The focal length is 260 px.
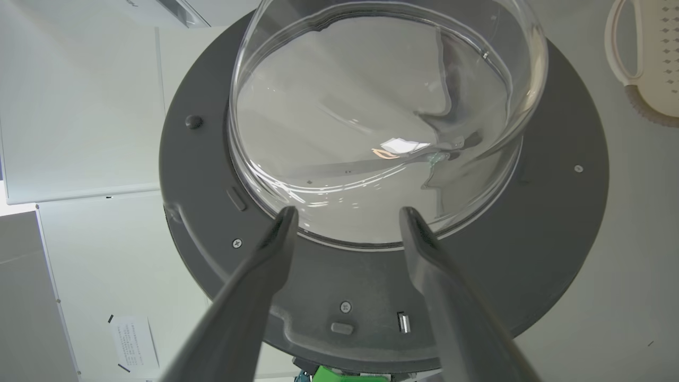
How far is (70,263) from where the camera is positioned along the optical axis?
47.1cm

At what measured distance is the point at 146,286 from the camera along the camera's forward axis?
0.456 meters

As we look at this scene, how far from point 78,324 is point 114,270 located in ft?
0.437

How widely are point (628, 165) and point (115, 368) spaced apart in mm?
1004

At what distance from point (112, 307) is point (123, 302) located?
1.07 inches

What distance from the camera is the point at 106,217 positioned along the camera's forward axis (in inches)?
18.86

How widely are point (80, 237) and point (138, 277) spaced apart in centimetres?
14.6

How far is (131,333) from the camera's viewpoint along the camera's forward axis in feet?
1.494

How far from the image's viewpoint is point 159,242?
46.5cm

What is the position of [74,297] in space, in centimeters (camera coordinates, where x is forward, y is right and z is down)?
(46.6, -49.5, 20.5)

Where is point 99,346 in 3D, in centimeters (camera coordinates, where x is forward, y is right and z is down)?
(46.0, -44.3, 29.3)

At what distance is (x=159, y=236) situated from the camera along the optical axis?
46.7 cm

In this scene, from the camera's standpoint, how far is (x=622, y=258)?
431mm

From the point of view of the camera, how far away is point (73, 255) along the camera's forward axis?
47.1 centimetres

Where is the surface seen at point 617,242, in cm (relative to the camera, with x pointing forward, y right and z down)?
(43.8, 48.9, 9.5)

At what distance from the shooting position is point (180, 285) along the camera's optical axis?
1.507 ft

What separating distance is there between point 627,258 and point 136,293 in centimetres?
86.4
